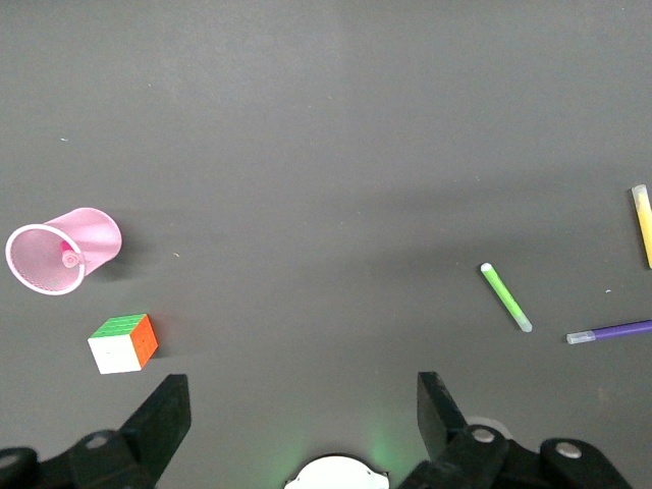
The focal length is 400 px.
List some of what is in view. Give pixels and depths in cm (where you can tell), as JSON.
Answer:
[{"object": "pink marker", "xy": [71, 259]}, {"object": "colour cube", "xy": [123, 341], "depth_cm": 54.5}]

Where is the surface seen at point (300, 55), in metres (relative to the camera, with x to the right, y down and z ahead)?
(-0.035, -0.232, 0.472)

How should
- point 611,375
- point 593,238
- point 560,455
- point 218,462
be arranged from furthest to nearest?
point 218,462 > point 611,375 > point 593,238 > point 560,455

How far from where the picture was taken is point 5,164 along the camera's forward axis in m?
0.521

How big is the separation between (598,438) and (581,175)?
46.7cm

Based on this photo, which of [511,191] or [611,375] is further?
[611,375]

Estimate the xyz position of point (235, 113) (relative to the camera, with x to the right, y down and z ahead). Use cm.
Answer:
(-11.7, -17.0, 49.6)

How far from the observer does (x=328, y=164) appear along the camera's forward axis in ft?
1.694

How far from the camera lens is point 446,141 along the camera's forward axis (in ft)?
1.653

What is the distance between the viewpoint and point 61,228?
46.5 centimetres

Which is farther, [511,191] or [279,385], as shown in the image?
[279,385]

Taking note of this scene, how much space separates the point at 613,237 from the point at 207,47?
0.593 metres

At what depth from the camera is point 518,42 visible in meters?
0.463

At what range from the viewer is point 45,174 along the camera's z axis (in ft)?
1.723

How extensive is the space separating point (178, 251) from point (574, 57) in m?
0.565

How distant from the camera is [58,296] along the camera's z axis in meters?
0.589

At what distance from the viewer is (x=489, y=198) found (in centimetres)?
52.9

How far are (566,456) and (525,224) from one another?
1.650 feet
